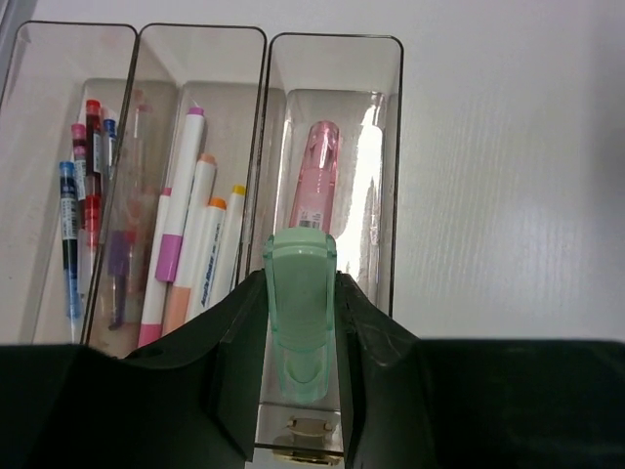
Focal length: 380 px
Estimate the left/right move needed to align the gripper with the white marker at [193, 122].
Left by 7.7 cm.
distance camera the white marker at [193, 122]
26.5 cm.
